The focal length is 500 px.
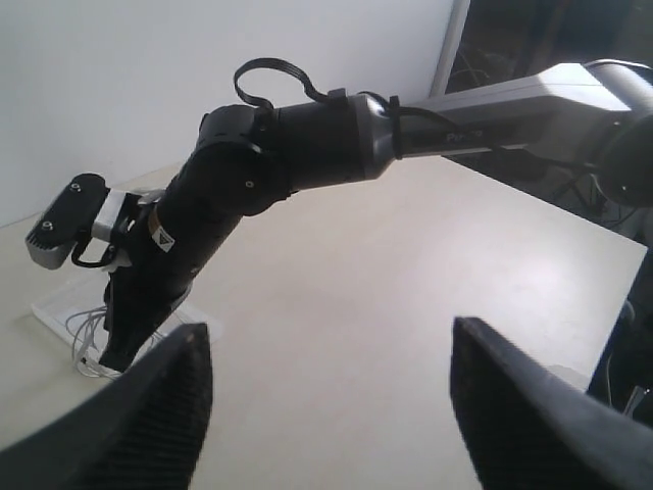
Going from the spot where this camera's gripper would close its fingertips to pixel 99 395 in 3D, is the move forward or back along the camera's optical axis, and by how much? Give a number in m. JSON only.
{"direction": "back", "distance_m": 0.035}

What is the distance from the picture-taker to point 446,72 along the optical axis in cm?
161.5

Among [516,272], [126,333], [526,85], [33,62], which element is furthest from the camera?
[516,272]

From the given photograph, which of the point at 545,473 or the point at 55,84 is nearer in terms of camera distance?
the point at 545,473

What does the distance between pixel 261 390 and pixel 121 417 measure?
1.576 ft

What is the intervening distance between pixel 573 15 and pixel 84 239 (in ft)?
8.71

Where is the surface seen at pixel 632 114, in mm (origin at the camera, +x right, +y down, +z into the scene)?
(200, -70, 331)

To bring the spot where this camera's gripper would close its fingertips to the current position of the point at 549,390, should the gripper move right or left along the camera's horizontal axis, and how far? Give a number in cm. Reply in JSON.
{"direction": "right", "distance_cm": 3.5}

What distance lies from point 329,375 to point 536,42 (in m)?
2.44

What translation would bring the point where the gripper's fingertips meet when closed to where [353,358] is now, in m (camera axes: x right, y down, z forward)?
(0.032, 0.126, 0.462)

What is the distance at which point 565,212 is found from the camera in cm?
91.4

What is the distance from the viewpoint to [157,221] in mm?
395

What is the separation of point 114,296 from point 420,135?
278 mm

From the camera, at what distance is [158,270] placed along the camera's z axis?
1.342 ft

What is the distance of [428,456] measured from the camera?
0.50 m

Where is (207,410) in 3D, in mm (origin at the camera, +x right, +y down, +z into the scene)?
(-27, 43, 116)

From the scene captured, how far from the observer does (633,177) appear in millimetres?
341

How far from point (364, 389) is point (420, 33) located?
3.697 feet

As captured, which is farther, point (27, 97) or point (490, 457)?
point (27, 97)

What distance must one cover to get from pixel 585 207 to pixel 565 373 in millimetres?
2033

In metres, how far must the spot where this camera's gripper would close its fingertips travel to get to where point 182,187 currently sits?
0.29

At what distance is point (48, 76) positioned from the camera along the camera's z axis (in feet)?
2.12

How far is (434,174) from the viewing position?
975 millimetres

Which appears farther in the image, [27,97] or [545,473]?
[27,97]

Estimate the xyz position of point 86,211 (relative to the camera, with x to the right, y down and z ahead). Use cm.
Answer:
(-19.1, -0.8, 40.4)

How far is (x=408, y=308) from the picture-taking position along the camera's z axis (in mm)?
661

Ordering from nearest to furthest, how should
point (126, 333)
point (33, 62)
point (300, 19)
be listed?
point (126, 333)
point (33, 62)
point (300, 19)
